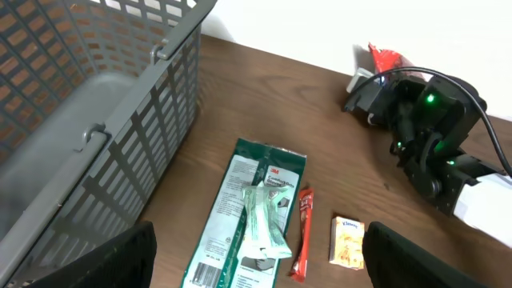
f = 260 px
[request] Which way should you move, and how far in each direction, so you point directly at the slim red sachet at 298,274 in cm? Reply in plain English.
[reply] The planar move that aligns the end effector with the slim red sachet at 298,274 is 6.3 cm right and 28.4 cm down.
[request] Work out how far left or right the green packet at 262,162 is from the claw. Measure in cm. Reply in plain English.
[reply] The side-to-side move that centers the gripper on the green packet at 262,162 is 0.9 cm right.
[request] Along the direction of approach, how far does the green packet at 262,162 lie ahead of the tips in cm? Reply in plain English.
[reply] Measured along the approach axis, the fingertips are short of the green packet at 262,162 by 35.9 cm.
[request] How far back from the lens is the slim red sachet at 298,274 in cm? Reply in plain English.
[reply] The depth of the slim red sachet at 298,274 is 39.9 cm.
